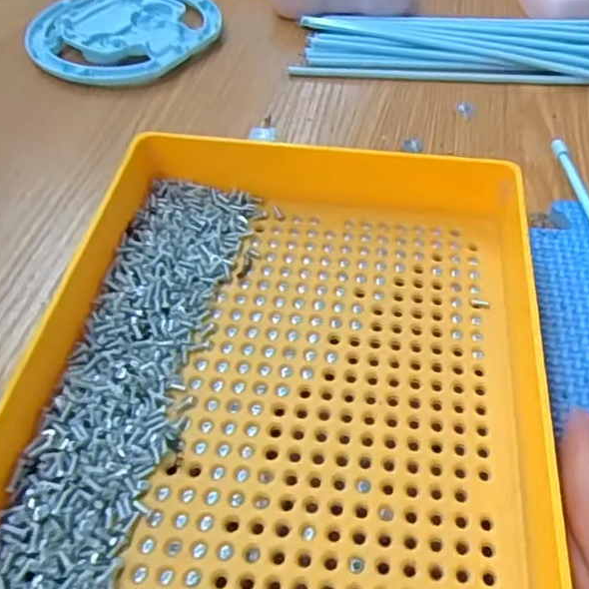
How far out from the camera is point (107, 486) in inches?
7.55

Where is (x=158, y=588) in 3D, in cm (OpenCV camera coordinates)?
(-3.4, 7.5, 17.9)

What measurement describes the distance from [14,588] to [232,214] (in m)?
0.139

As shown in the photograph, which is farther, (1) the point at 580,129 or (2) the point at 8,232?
(1) the point at 580,129

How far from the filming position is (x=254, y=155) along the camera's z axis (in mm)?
251

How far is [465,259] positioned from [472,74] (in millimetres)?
158

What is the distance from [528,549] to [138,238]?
16.4 centimetres

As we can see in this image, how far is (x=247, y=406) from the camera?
0.209 m

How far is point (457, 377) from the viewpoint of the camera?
0.212 m

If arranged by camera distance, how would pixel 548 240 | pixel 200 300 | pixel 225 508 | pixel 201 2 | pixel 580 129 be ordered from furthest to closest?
pixel 201 2
pixel 580 129
pixel 548 240
pixel 200 300
pixel 225 508

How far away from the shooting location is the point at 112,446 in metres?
0.197

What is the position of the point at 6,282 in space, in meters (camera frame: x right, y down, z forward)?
(-0.113, -0.006, 0.271)

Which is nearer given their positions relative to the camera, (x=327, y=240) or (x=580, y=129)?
(x=327, y=240)

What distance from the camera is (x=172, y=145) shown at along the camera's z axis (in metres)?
0.253

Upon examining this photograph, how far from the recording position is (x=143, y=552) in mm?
185

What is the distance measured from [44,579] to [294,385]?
0.272 feet

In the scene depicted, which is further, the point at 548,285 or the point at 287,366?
the point at 548,285

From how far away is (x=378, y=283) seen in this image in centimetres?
23.8

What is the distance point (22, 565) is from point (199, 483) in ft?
0.152

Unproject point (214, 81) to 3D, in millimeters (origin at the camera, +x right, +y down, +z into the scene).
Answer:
(-43, -116, 351)

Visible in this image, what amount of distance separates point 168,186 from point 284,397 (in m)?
0.103

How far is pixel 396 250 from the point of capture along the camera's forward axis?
0.248 metres

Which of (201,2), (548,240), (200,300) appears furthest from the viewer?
(201,2)
